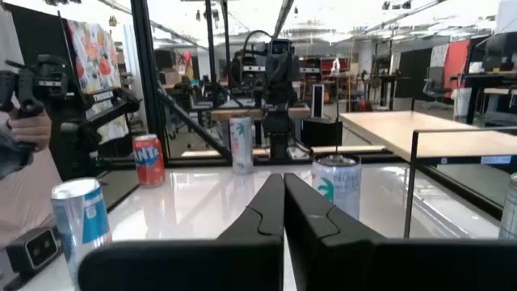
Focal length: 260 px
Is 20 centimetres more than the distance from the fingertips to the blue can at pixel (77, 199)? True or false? false
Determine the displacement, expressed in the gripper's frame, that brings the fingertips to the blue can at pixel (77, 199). left 20.8 centimetres, down 10.0 centimetres and forward 14.9 centimetres
